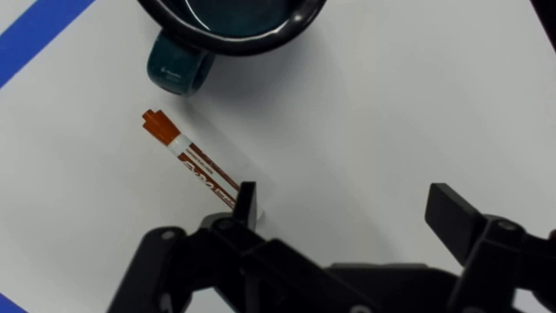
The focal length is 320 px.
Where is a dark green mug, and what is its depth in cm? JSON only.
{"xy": [173, 65], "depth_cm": 17.1}
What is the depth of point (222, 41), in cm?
15.5
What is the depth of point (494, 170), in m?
0.29
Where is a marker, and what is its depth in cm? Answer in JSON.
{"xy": [204, 169], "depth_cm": 24.8}
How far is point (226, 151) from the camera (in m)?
0.27
